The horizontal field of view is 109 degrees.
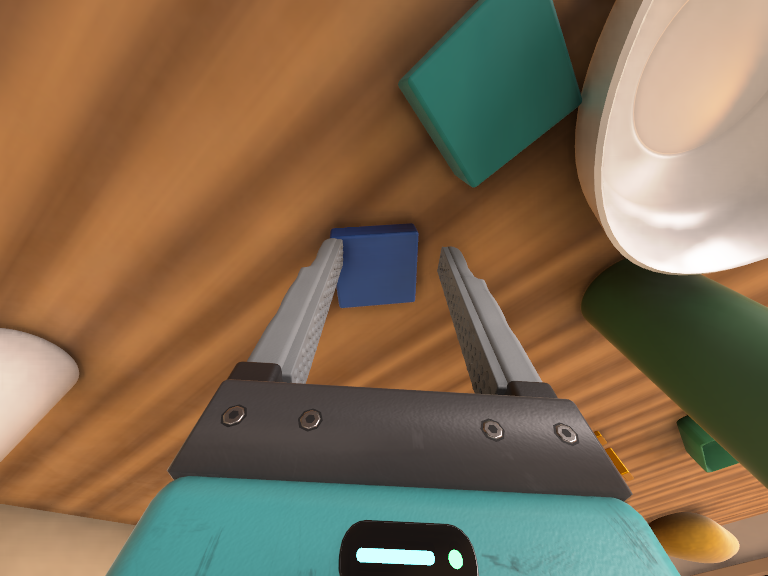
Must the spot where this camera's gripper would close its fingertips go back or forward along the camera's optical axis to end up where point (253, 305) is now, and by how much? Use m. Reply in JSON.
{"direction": "forward", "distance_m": 0.035}

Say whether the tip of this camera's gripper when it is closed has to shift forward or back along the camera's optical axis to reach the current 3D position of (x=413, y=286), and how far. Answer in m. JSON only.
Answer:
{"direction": "forward", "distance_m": 0.021}

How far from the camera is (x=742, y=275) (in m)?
0.24

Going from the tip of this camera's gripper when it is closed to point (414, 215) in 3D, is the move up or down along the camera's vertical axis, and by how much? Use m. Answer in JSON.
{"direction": "up", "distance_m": 0.027}

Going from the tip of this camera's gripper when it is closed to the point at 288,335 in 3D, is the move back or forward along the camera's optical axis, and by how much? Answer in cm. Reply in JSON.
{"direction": "back", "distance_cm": 7.8}

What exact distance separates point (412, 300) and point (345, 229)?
6.7cm

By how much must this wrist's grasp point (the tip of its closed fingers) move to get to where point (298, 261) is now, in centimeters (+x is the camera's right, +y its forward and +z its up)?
(-6.2, 1.9, -0.2)

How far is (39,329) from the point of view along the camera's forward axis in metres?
0.19

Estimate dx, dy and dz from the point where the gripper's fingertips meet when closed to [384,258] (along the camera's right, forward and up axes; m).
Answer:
(-0.004, 0.006, -0.001)

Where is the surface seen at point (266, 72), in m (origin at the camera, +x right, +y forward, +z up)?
(-0.055, 0.129, 0.101)

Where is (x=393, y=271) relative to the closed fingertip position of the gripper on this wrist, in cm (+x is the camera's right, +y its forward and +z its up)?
(0.2, 1.2, -0.9)

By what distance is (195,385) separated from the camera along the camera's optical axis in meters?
0.24

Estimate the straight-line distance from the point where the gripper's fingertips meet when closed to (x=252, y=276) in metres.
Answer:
0.10

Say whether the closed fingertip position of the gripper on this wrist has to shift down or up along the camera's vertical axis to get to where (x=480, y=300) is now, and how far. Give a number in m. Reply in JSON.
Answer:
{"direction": "down", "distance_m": 0.025}

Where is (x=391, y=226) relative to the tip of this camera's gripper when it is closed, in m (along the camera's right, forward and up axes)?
(0.000, 0.006, 0.019)

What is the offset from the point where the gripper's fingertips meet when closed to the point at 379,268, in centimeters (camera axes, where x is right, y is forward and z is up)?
(-0.7, 1.0, -0.7)

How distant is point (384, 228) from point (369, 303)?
5.3cm

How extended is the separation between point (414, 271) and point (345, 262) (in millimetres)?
45

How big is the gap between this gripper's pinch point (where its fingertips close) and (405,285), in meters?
0.03

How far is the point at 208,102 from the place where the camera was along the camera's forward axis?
133mm
